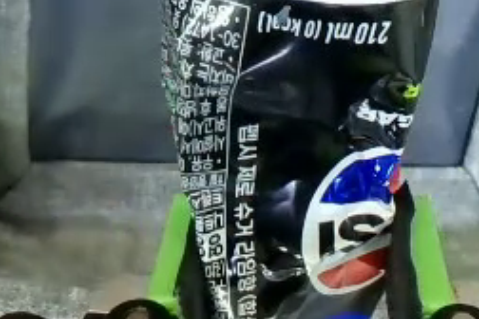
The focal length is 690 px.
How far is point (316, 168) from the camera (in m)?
0.12
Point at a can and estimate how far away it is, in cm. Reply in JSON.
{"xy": [301, 0], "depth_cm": 10.2}
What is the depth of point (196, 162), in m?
0.12
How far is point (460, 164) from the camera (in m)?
0.33
